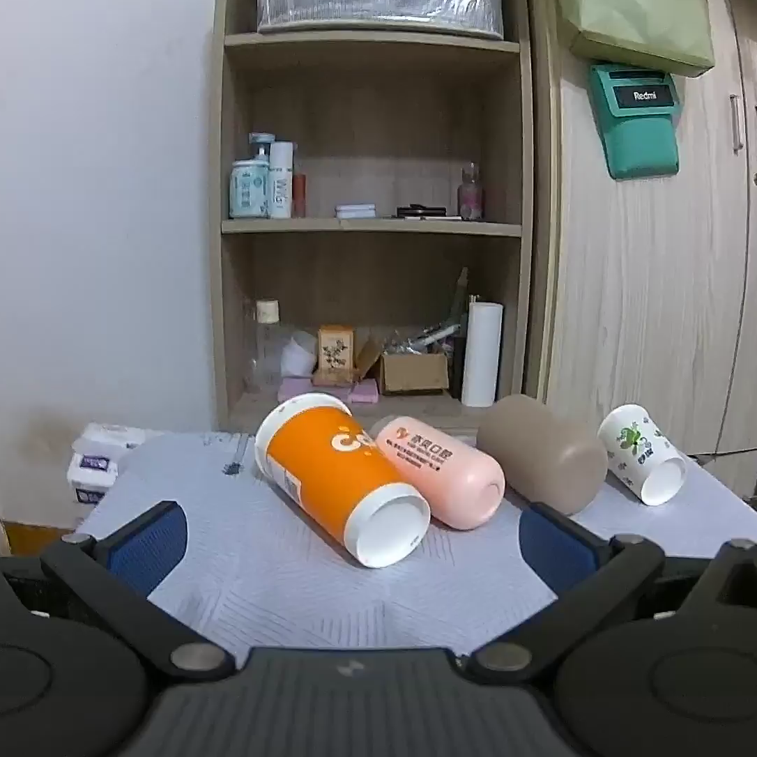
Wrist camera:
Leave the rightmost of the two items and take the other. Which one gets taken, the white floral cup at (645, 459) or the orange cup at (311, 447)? the orange cup
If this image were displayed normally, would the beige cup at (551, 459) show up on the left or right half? right
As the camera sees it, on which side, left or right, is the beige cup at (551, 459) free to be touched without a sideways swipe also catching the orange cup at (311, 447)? right
